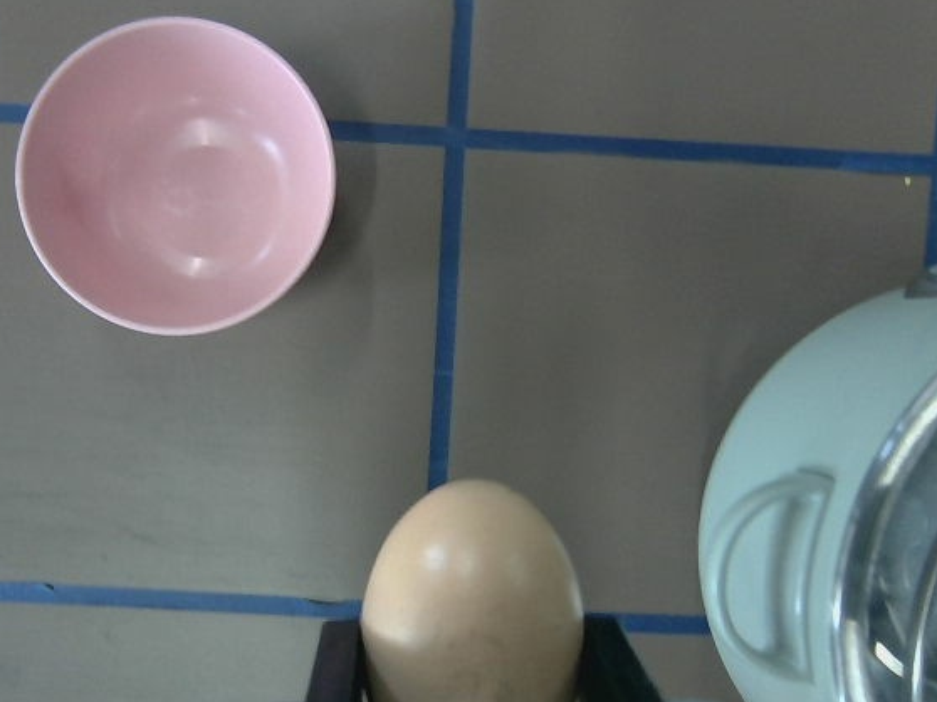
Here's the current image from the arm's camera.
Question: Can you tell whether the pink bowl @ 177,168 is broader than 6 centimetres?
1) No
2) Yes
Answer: 2

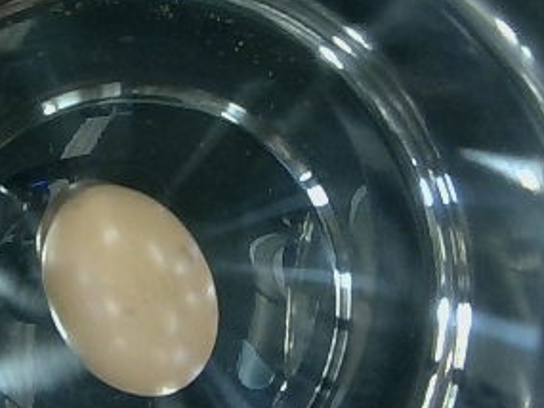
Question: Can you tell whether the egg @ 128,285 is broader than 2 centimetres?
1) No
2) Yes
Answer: 2

